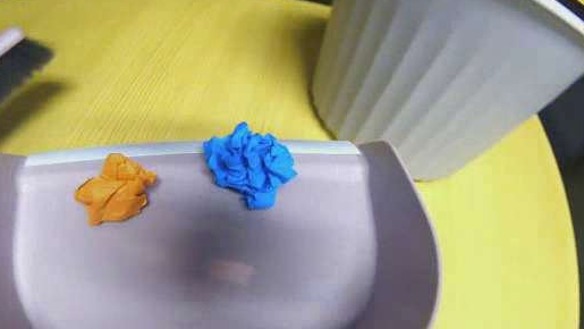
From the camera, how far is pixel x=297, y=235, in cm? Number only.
17.1
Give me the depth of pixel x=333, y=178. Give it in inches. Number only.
7.5
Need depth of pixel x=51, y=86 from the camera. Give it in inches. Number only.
12.9
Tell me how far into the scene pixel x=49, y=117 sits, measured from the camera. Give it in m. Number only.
0.299
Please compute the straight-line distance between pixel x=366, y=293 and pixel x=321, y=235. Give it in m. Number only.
0.038
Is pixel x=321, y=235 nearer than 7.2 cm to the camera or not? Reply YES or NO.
NO.
